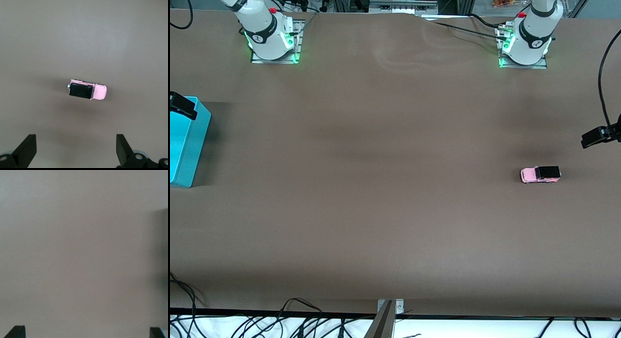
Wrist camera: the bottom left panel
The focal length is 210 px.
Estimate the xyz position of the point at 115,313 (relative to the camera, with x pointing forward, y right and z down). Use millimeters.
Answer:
(578, 87, 164)

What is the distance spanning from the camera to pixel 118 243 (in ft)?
1.759

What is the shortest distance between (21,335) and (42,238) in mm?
413

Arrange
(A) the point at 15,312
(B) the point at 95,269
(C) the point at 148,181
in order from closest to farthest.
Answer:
(C) the point at 148,181, (B) the point at 95,269, (A) the point at 15,312

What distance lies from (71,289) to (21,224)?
211mm

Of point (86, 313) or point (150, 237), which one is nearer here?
point (150, 237)

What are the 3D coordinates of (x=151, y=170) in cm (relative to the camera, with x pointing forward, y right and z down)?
(49.2, 16.2, -20.0)

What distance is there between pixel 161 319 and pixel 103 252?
0.826 feet

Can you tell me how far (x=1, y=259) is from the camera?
0.567 metres

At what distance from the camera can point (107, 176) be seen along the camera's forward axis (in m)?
0.503

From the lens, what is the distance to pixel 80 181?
510 mm

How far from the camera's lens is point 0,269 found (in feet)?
1.880

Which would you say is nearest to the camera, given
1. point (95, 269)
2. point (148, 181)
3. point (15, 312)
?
point (148, 181)

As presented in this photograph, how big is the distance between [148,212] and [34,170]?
0.292 meters

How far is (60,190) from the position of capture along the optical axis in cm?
51.8

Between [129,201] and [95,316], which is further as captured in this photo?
[95,316]

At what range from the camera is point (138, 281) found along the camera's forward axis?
0.554 metres

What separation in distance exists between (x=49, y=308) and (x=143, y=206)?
0.367 metres

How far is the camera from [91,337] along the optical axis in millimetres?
600

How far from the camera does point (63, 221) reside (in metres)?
0.534

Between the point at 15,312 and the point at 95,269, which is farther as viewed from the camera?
the point at 15,312

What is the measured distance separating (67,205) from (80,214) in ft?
0.124

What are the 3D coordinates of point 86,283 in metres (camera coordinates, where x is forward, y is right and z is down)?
(0.565, 0.008, 0.078)
